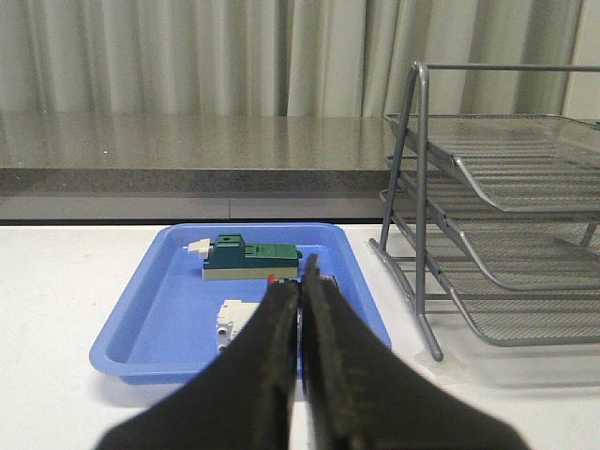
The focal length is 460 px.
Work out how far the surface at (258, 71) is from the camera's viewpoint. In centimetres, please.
125.1 centimetres.

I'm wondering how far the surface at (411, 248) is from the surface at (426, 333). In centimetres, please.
21.7 centimetres.

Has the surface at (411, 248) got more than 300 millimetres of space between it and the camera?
Yep.

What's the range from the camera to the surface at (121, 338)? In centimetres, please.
42.7 centimetres.

